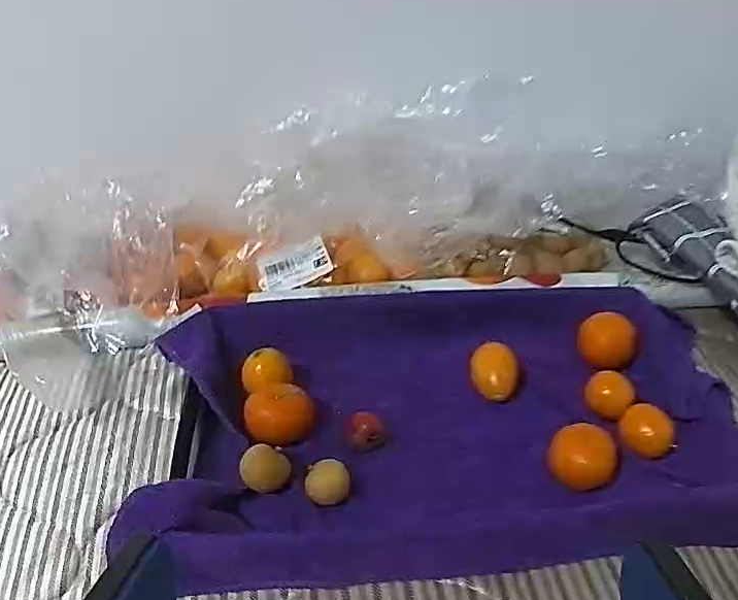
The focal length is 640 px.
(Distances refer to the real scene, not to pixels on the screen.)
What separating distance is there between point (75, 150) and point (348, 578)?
0.453m

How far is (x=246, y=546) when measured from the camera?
27.9 cm

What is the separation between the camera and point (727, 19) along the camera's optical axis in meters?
0.546

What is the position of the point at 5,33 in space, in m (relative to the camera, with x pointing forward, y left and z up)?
(0.465, 0.324, 0.246)

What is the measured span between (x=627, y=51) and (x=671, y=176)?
0.502 feet

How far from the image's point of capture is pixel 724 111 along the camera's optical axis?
602 mm

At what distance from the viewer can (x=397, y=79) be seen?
54.5 centimetres

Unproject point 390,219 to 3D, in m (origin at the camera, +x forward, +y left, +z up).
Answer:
(0.524, -0.017, 0.067)

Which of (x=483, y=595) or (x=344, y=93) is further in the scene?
(x=344, y=93)

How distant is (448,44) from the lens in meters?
0.536

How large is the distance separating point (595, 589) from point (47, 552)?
1.003 feet

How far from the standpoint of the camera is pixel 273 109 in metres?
0.539

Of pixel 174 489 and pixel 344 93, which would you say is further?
pixel 344 93

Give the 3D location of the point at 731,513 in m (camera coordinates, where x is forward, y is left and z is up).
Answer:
(0.293, -0.199, -0.114)

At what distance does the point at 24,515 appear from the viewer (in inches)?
13.09

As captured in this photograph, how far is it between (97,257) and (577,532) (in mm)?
398

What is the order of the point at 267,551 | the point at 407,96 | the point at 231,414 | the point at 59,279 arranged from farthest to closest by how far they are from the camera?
the point at 407,96 > the point at 59,279 > the point at 231,414 > the point at 267,551

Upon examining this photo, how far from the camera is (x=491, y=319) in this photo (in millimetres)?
458

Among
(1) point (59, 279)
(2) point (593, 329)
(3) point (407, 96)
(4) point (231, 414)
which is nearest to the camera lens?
(4) point (231, 414)

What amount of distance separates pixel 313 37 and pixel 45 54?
0.240 meters

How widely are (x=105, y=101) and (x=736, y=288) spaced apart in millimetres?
555

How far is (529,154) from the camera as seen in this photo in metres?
0.511

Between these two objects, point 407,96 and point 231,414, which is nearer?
point 231,414
